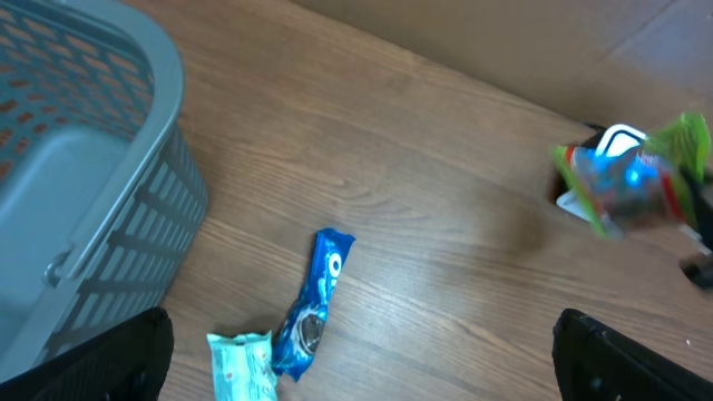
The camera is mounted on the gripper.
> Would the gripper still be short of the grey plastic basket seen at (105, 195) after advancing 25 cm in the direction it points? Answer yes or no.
No
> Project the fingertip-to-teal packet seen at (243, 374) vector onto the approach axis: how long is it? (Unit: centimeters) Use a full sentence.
The approach-axis offset between the TCP and the teal packet seen at (243, 374) is 21.0 cm.
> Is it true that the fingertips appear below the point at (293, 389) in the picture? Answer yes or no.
No.
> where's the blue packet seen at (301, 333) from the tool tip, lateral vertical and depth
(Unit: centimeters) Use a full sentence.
The displacement from the fingertips to the blue packet seen at (301, 333) in the end-effector frame is 6.9 cm left, 25.8 cm down and 24.7 cm forward.
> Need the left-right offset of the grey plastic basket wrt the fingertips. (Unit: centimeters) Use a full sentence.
Taken left-right from the claw, the grey plastic basket is located 15.1 cm left.
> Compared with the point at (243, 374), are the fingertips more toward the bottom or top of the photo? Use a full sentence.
The fingertips are nearer the top of the photo than the point at (243, 374).
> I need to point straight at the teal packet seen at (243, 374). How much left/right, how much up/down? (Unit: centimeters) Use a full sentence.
The in-plane displacement between the gripper axis and the teal packet seen at (243, 374) amounts to 13.1 cm left and 28.4 cm down.
